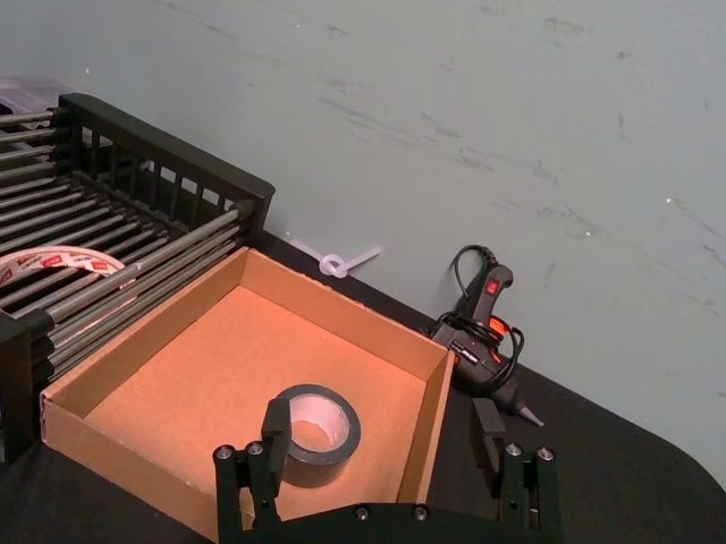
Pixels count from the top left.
Q: Which one is farther, camera-wise: pixel (506, 273) or pixel (100, 367)? Reply in plain English.
A: Pixel (506, 273) is the more distant one.
Q: Which one is farther, camera-wise: pixel (684, 224) or pixel (213, 132)? Reply in plain English.
A: Pixel (213, 132) is the more distant one.
Q: Which one is farther, camera-wise: pixel (89, 116) or pixel (124, 78)? Reply in plain English.
A: Pixel (124, 78) is the more distant one.
Q: Please determine how far apart pixel (213, 132) and pixel (124, 78) are. (Unit: meters) Round it. Reply in plain English.
A: ~0.12 metres
Q: Along the viewing direction, how far away is pixel (23, 373) (meters)? Round it. Reply in plain English.
A: That's 0.20 metres.
